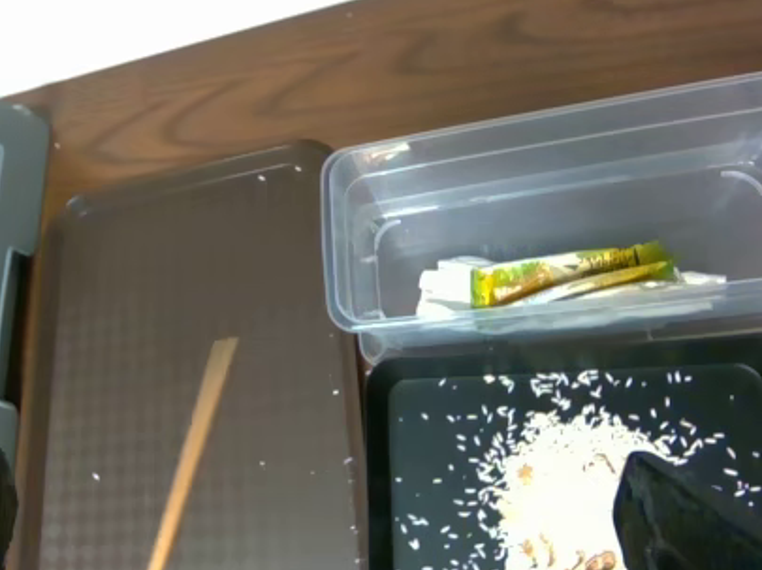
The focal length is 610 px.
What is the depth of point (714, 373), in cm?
40.0
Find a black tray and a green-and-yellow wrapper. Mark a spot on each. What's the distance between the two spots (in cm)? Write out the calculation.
Black tray: pixel (753, 369), depth: about 39.4 cm
Green-and-yellow wrapper: pixel (510, 281), depth: about 42.6 cm
Offset across the image: about 15.9 cm
Depth offset = 42.6 - 39.4 = 3.2 cm
Total distance = sqrt(offset across the image^2 + depth offset^2) = sqrt(15.9^2 + 3.2^2) = 16.2 cm
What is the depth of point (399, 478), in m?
0.439
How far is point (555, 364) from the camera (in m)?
0.433
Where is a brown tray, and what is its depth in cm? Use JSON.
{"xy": [181, 264], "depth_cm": 55.7}
